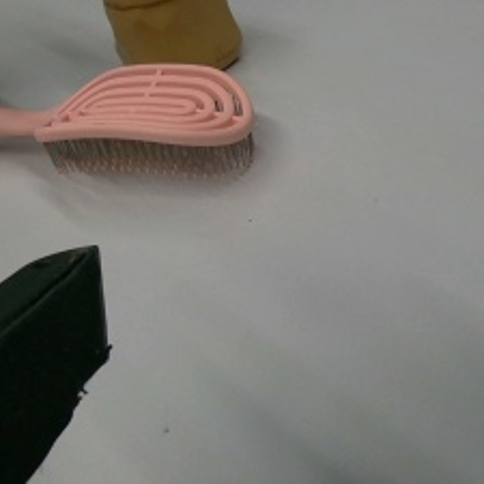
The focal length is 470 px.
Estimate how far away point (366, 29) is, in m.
0.347
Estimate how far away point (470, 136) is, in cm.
24.6
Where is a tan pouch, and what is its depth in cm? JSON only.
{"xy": [166, 5], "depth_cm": 27.6}
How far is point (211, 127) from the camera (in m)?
0.226
